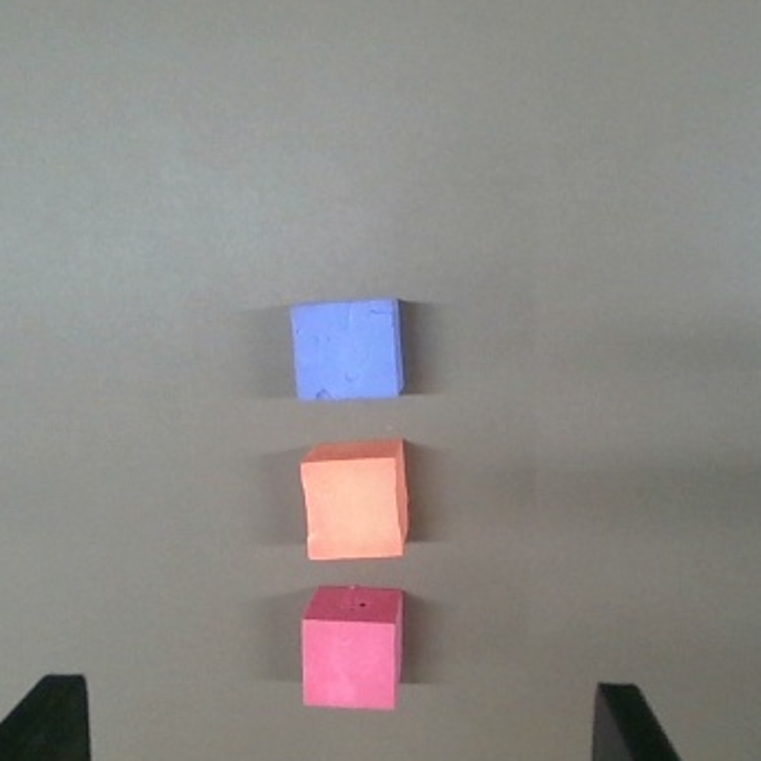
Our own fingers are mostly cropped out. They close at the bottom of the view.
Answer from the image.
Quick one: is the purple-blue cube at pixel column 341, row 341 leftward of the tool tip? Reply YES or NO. YES
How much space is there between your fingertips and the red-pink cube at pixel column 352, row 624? 15 inches
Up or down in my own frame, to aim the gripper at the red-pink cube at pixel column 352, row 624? Down
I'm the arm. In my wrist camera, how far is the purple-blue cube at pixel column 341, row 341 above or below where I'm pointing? Up 3 inches
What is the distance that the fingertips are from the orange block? 14 inches
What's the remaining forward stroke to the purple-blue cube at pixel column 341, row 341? 14 inches
